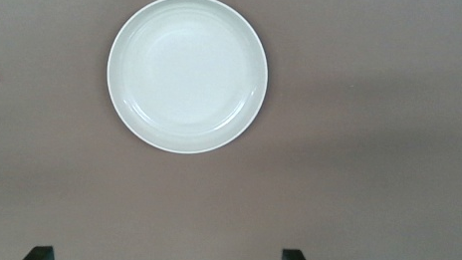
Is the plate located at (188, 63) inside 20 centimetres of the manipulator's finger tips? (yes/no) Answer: no
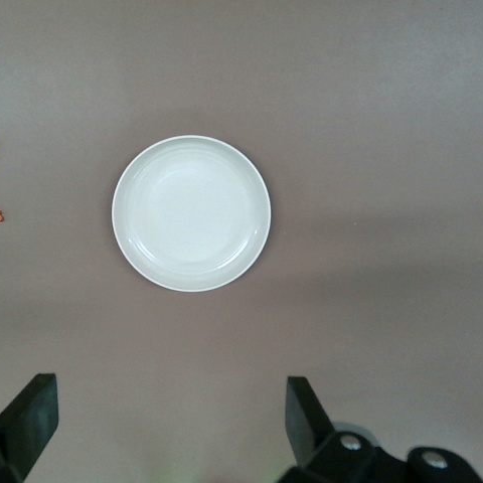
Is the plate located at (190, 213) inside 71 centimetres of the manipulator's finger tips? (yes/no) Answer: yes
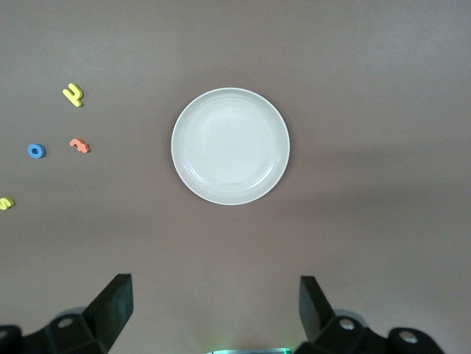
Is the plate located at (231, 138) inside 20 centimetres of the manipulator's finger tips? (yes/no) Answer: no
